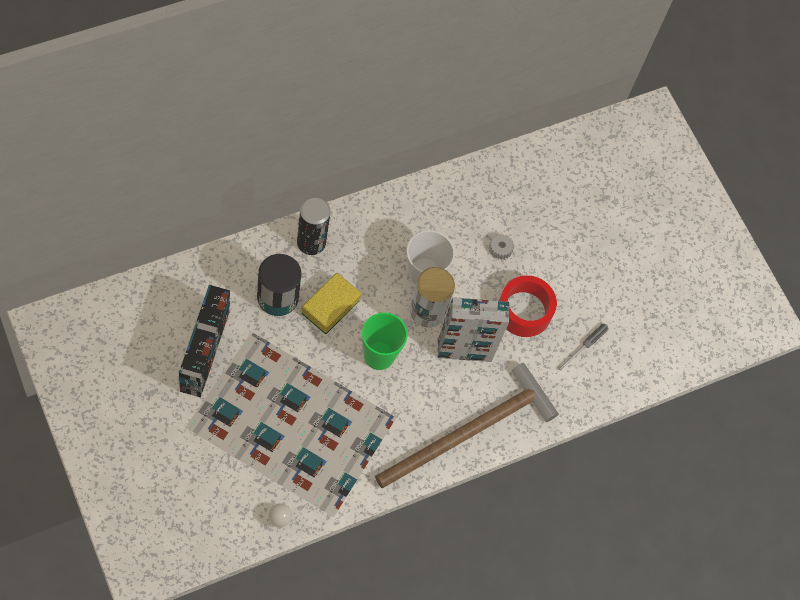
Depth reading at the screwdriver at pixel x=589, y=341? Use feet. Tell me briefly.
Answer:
Close to 9.0 ft.
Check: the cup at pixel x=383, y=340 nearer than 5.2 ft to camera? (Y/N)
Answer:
N
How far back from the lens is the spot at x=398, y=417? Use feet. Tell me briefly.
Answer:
About 8.7 ft.
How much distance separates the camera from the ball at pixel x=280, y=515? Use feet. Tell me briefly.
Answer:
The camera is 8.3 ft from the ball at pixel x=280, y=515.
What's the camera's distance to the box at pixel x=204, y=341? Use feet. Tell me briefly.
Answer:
Its depth is about 8.5 ft.
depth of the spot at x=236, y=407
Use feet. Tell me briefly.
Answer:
I'd say 8.7 ft.
